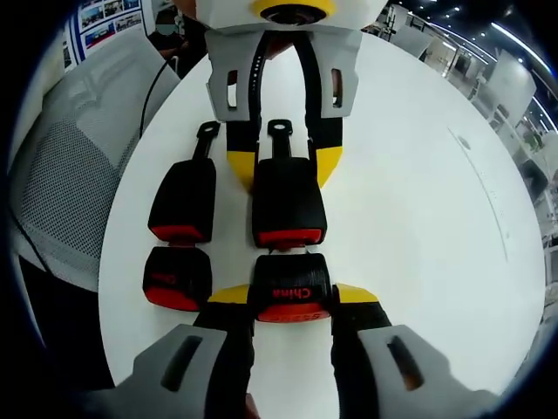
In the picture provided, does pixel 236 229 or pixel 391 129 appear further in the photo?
pixel 391 129

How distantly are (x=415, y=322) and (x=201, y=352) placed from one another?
0.564 ft

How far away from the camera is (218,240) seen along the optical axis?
14.5 cm

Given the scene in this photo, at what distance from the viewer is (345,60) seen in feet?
0.274

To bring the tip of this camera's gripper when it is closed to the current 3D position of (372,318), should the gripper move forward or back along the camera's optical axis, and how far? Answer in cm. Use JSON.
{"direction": "back", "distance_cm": 5.9}

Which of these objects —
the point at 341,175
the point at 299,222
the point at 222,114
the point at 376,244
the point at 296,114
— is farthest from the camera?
the point at 296,114

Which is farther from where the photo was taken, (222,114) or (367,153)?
(367,153)

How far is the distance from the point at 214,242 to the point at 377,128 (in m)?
0.248

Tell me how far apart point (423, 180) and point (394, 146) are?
0.060 metres

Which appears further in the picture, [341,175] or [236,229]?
[341,175]

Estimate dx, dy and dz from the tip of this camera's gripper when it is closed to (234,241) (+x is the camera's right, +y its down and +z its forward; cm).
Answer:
(-4.4, -3.6, 2.0)

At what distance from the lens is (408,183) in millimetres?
184

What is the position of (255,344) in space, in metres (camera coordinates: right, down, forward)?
(-0.020, 0.099, 0.108)

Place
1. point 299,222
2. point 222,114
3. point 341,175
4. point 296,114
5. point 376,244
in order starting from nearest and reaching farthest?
1. point 222,114
2. point 299,222
3. point 376,244
4. point 341,175
5. point 296,114

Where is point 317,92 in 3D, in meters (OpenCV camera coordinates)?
(0.022, -0.075, 0.101)

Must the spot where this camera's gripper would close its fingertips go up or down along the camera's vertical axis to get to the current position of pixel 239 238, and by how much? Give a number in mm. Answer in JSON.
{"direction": "up", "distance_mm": 38}

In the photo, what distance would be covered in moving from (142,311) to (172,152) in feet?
0.601

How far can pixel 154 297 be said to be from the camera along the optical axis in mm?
94

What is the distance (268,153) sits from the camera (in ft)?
0.614

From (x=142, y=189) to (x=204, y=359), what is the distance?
0.197m

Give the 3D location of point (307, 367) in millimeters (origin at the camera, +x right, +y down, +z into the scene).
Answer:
(18, 118, 100)

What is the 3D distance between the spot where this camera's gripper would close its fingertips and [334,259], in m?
0.046

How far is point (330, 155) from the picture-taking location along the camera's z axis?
0.133 metres

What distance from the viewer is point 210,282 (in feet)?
0.400

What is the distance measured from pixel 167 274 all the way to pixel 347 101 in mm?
169

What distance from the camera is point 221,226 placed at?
151 millimetres

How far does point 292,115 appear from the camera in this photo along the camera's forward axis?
22.2cm
